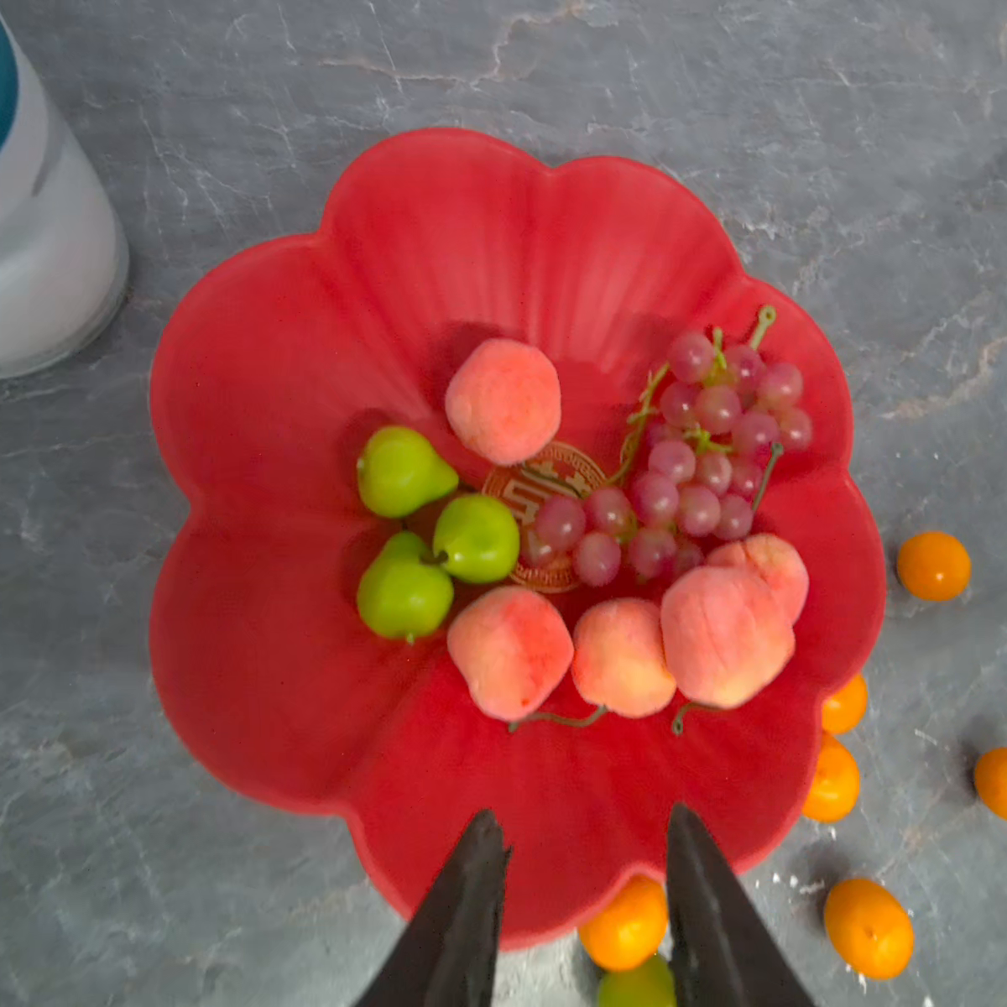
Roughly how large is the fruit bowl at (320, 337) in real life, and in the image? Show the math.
Physical size ≈ 24.3 cm
Edge pixels: (517, 149), (517, 947)
Size in pixels = 947 − 149 = 798 px
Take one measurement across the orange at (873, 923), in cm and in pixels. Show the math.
Physical size ≈ 3.1 cm
Edge pixels: (841, 956), (897, 900)
Size in pixels = √((897 − 841)² + (956 − 900)²) = 79 px
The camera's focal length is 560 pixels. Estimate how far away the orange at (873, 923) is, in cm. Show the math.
Depth = focal length × physical size / size in pixels = 560 × 3.1 / 79 = 22.0 cm
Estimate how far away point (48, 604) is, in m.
0.177
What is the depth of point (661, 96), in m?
0.305
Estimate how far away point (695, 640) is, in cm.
17.7
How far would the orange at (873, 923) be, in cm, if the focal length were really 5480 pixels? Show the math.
Depth = focal length × physical size / size in pixels = 5480 × 3.1 / 79 = 215.0 cm
